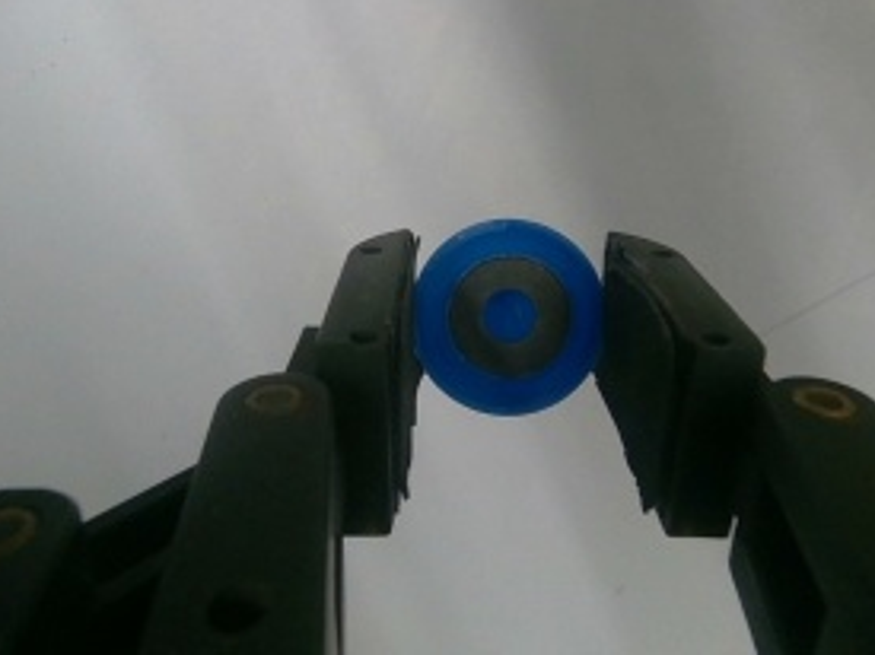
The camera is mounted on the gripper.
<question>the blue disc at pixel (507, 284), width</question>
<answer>24 millimeters</answer>
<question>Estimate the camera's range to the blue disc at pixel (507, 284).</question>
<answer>91 millimeters</answer>
